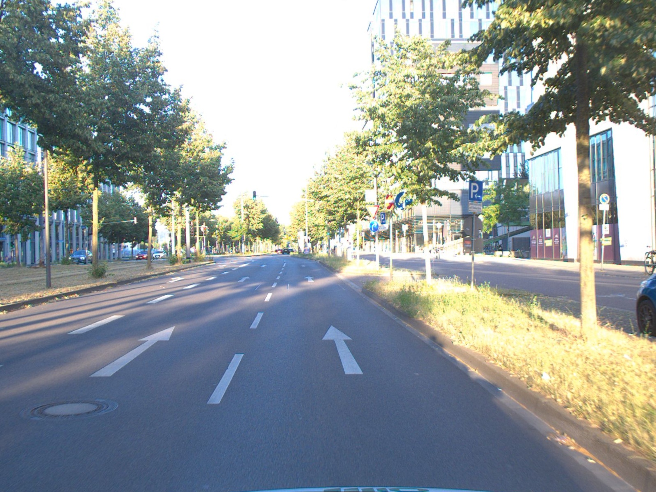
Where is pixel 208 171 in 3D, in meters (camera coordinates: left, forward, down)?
(8.36, 46.24, -4.90)

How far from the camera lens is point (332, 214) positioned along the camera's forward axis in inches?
2290

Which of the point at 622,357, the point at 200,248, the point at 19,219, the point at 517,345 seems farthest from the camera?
the point at 200,248

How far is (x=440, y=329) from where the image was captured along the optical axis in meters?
10.9

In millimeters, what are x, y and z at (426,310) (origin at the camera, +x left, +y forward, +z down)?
(-1903, 12790, 1189)

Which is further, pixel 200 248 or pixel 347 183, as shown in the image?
pixel 200 248

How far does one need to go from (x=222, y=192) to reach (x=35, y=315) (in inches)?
1275

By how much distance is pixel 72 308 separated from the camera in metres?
16.9

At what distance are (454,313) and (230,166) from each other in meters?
37.9

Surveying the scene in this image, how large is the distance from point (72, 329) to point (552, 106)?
9.22 metres

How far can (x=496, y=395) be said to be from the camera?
6.75 m

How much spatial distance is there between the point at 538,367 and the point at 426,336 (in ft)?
13.8

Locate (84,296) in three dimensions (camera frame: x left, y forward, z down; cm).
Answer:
(752, 2061, 148)

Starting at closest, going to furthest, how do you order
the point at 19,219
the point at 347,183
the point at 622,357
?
the point at 622,357 < the point at 347,183 < the point at 19,219

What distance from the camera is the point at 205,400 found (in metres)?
6.63

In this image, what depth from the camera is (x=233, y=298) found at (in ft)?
63.9

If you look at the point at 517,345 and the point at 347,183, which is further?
the point at 347,183

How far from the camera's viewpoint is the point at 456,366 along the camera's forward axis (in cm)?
842

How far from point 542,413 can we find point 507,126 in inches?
183

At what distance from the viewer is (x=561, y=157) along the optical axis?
4073 cm

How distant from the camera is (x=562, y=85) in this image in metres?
9.45

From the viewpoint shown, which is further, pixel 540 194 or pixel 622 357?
pixel 540 194

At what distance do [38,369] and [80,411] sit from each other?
2532 millimetres
